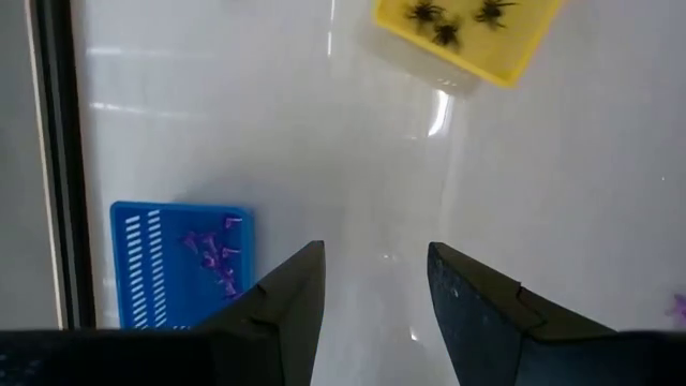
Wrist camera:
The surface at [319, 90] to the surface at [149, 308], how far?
25.6 centimeters
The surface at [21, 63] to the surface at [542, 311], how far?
43.5 centimeters
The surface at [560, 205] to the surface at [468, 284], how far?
29.2 centimeters
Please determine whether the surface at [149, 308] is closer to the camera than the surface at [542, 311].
no
